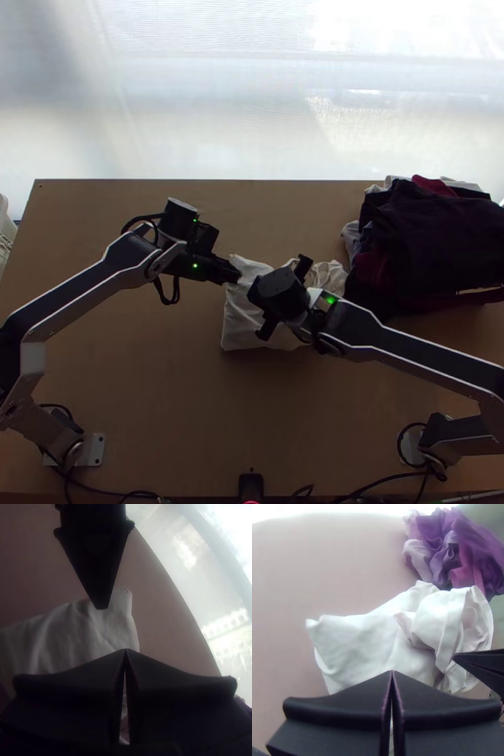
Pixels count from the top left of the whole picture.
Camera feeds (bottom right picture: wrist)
Could you estimate how far the spot at (255, 595) is from the camera? No need to be exact. Answer in a sentence.
It's about 7 inches away.
Pick the farther one: the spot at (325, 557) or the spot at (373, 683). Tell me briefly.
the spot at (325, 557)
Which of these is closer to the viewer: the spot at (331, 541) or the spot at (305, 585)? Answer in a sentence.
That would be the spot at (305, 585).
What margin of depth does the spot at (307, 684) have over the spot at (290, 709)? No need to be exact. Tell me briefly.
6 inches farther.
